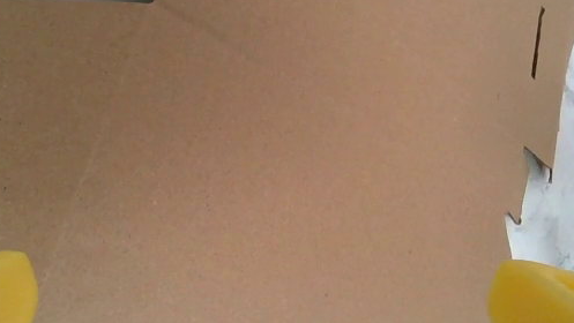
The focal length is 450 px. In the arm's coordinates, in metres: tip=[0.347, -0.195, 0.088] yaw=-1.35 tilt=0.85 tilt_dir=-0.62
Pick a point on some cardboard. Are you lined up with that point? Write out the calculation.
Cardboard: at (255, 172)
Spot straight below the gripper: (120, 226)
Offset right in the image ≈ 0.058 m
Offset up in the image ≈ 0.017 m
Image right, in the arm's axes = (cos(yaw), sin(yaw)) = (cos(-1.35), sin(-1.35)) = (0.219, -0.976)
Image up, in the arm's axes = (-sin(yaw), cos(yaw)) = (0.976, 0.219)
Move = offset right * image right + offset up * image up = 0.058 * (0.219, -0.976) + 0.017 * (0.976, 0.219) = (0.029, -0.053) m
New position = tip + move = (0.347, -0.195) + (0.029, -0.053) = (0.376, -0.248) m
Distance to move = sqrt(0.029^2 + (-0.053)^2) = 0.060 m
Lined up (within 0.02 m)? 0.060 >= 0.02, so no
